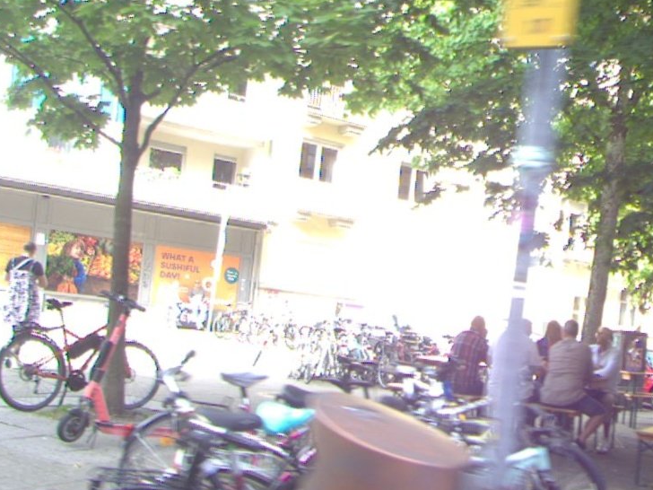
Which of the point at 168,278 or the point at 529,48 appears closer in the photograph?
the point at 529,48

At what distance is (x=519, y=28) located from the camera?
1.73 m

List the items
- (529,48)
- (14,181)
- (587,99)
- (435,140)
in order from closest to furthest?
1. (529,48)
2. (587,99)
3. (435,140)
4. (14,181)

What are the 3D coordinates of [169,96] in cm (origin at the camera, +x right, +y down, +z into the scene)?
(-138, -129, 865)

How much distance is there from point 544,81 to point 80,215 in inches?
1093

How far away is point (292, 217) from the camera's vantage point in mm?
30814

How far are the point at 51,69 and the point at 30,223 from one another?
19.2 m

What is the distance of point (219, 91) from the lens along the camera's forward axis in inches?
351

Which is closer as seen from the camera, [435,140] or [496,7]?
[496,7]

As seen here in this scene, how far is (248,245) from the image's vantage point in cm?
3050

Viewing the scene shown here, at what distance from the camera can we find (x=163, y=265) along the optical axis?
29.3m

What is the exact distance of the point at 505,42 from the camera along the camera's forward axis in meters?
1.58

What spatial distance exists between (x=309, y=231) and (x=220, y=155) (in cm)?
386

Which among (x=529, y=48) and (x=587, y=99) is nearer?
(x=529, y=48)

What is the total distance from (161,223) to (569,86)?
92.4 feet

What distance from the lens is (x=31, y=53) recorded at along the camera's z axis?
28.6 feet

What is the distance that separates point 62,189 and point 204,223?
4.91m

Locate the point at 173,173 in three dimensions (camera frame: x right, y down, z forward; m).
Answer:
(-4.52, -2.03, 28.65)

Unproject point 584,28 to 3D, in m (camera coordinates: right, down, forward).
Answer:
(0.47, -0.38, 1.61)

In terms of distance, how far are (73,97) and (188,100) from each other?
1.04m

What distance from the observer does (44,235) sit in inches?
1095

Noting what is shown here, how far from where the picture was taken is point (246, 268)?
3046 cm

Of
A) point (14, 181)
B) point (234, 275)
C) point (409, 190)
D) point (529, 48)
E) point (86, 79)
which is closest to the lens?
point (529, 48)
